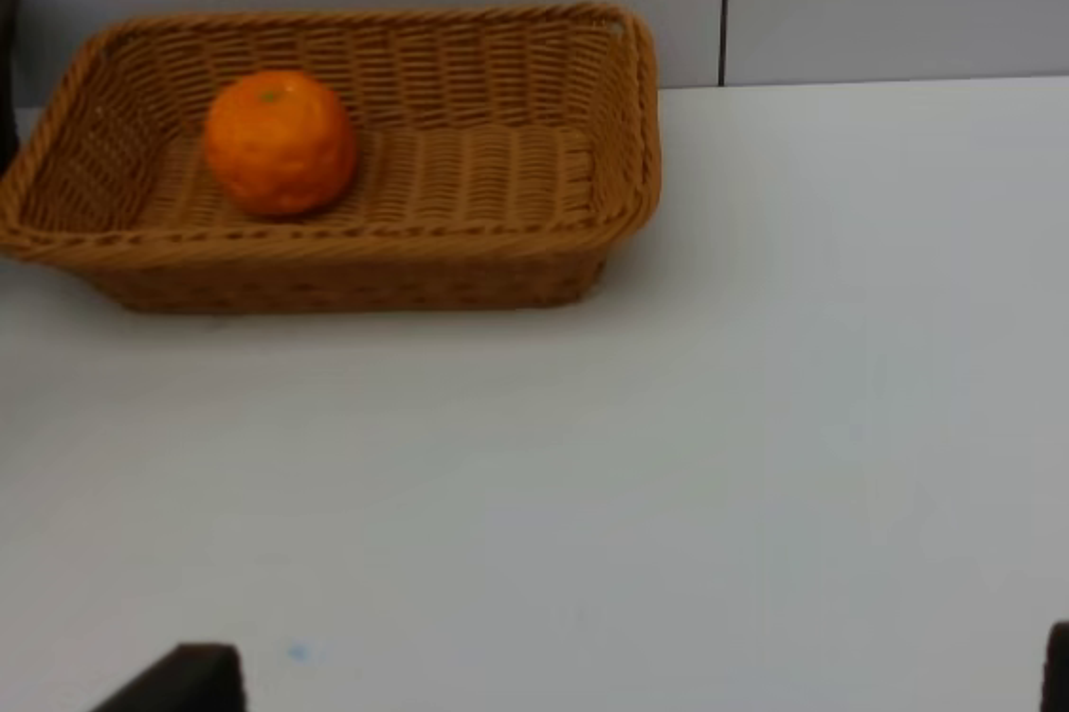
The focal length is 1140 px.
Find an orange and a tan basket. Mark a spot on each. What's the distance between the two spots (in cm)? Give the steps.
Orange: at (281, 139), depth: about 55.8 cm
Tan basket: at (567, 269), depth: about 51.6 cm
Difference across the image: about 15.6 cm
Depth difference = 55.8 - 51.6 = 4.2 cm
Straight-line distance = sqrt(difference across the image^2 + depth difference^2) = sqrt(15.6^2 + 4.2^2) = 16.2 cm
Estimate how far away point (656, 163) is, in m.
0.514
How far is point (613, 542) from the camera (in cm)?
45.9
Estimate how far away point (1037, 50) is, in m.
0.663
